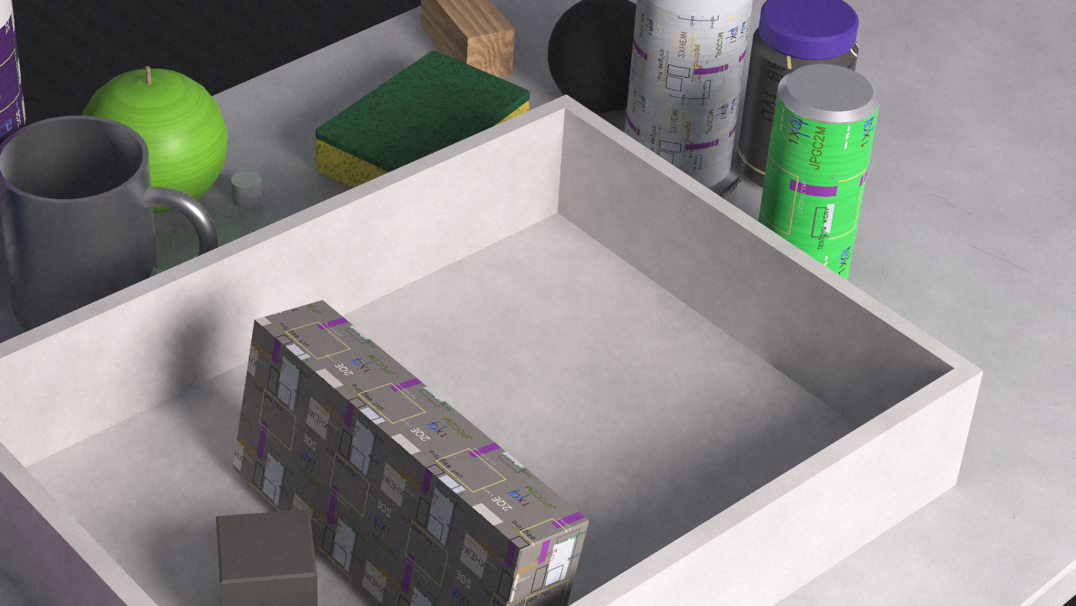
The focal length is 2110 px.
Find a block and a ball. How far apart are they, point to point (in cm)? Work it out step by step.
Block: pixel (267, 559), depth ≈ 92.9 cm
Ball: pixel (594, 53), depth ≈ 125.5 cm
Difference across the image ≈ 30.3 cm
Depth difference = 125.5 - 92.9 = 32.6 cm
Distance = √(difference across the image² + depth difference²) = √(30.3² + 32.6²) = 44.5 cm
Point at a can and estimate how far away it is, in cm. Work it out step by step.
Location: (819, 161)
Edge pixels: (800, 249), (834, 66)
Apparent span = √((834 - 800)² + (249 - 66)²) = 186 px
Physical span ≈ 9.8 cm
Depth = focal length · physical span / apparent span = 2110 · 9.8 / 186 = 111.2 cm
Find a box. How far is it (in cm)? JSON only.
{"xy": [396, 474], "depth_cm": 92.4}
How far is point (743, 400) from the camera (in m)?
1.093
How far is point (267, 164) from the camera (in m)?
1.241
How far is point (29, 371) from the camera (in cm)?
99.6
